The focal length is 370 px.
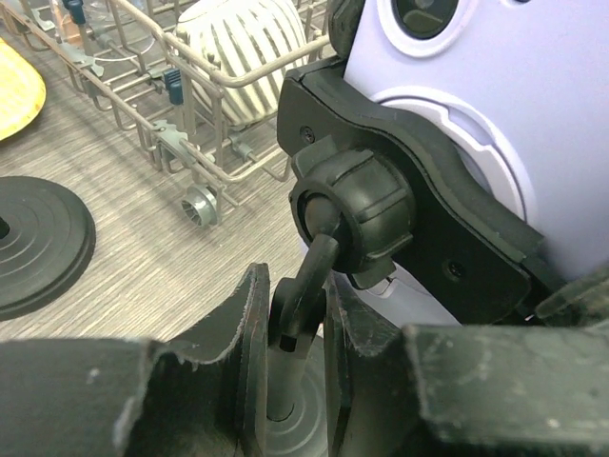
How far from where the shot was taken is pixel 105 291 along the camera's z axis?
26.4cm

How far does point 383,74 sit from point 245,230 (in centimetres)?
23.4

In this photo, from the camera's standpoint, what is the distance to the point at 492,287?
78 millimetres

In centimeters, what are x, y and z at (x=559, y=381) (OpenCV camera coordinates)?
(2.2, 1.3, 3.2)

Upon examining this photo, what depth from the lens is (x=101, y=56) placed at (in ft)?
1.084

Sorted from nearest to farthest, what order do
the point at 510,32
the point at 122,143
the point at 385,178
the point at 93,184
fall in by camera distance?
the point at 510,32
the point at 385,178
the point at 93,184
the point at 122,143

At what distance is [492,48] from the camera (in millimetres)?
67

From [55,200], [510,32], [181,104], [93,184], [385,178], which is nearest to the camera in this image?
[510,32]

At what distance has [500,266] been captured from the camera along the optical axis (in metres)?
0.074

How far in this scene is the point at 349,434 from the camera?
0.077 meters

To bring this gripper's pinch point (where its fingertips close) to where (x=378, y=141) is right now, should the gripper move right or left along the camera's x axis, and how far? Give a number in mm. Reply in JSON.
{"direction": "right", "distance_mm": 20}

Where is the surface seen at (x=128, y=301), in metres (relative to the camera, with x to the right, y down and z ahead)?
(-0.125, 0.050, 0.263)

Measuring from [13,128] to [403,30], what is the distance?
335 millimetres

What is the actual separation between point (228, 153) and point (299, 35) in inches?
4.66

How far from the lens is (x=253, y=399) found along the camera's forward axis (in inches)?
3.37

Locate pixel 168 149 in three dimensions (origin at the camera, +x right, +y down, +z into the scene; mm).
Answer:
(-89, -53, 243)

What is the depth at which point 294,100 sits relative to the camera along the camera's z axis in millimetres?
105

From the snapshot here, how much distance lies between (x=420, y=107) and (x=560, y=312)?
51 millimetres

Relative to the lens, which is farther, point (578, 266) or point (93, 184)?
point (93, 184)

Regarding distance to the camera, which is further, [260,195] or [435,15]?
[260,195]

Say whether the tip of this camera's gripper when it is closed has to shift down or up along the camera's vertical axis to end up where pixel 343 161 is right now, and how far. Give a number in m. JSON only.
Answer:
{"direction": "up", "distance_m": 0.034}

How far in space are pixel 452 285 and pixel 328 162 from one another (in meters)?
0.041

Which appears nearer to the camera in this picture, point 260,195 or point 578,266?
point 578,266

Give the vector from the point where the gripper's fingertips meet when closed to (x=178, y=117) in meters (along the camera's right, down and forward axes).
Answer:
(-0.077, -0.090, 0.087)

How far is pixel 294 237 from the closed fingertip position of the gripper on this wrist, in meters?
0.169

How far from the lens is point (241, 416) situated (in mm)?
70
